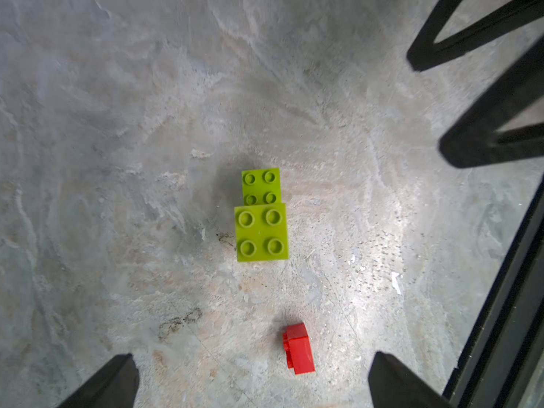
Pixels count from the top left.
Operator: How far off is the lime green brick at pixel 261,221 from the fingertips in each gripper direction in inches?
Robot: right 0.3, up 0.6 and forward 3.3
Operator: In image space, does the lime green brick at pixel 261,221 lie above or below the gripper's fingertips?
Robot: above
